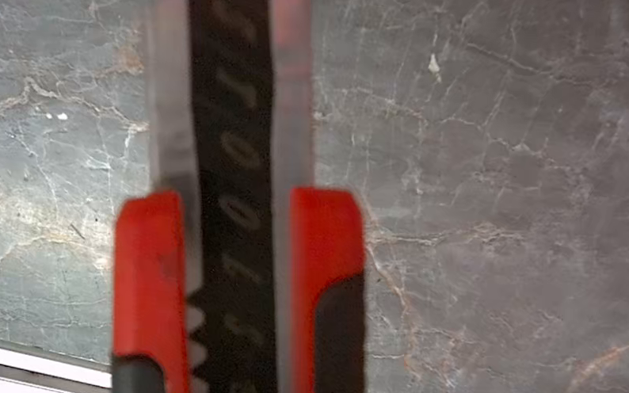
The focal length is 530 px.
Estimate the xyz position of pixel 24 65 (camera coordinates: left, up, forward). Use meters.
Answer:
(0.128, 0.053, 0.233)

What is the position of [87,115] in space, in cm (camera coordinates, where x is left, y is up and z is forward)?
(10.4, 3.4, 24.2)

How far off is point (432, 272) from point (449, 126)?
71 millimetres

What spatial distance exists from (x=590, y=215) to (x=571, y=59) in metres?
0.07

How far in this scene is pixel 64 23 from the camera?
232 mm

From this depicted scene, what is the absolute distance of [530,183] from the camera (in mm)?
286

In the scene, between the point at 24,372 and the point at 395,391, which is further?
the point at 395,391

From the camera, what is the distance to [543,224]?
29.3 cm

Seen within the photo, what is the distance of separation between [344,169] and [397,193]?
0.096 ft

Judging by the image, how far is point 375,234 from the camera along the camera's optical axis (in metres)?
0.28

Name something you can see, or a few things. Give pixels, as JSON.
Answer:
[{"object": "red-and-black utility knife", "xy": [232, 320]}]

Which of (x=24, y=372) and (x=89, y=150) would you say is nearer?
(x=89, y=150)

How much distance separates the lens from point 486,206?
11.26 inches

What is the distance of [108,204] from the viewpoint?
0.831 feet

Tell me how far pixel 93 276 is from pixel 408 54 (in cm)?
18.0

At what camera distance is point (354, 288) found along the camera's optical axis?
6.1 cm

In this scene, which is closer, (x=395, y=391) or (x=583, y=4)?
(x=583, y=4)

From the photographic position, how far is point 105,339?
27.0 centimetres
